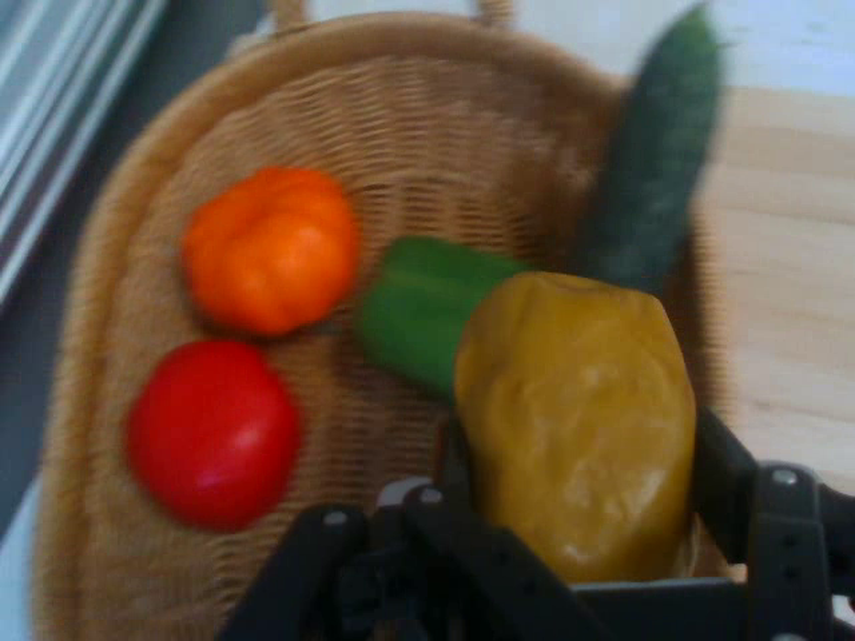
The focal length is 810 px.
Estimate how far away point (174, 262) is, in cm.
37.9
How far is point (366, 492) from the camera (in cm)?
36.4
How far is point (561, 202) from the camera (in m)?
0.385
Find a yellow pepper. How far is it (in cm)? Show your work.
Position in the image: (577, 421)
Edge pixels: (464, 428), (695, 428)
Size in pixels = 695 − 464 = 231 px
Actual size ≈ 4.5 cm
Distance from the camera = focal length × actual size ÷ size in pixels = 810 × 4.5 ÷ 231 = 15.8 cm
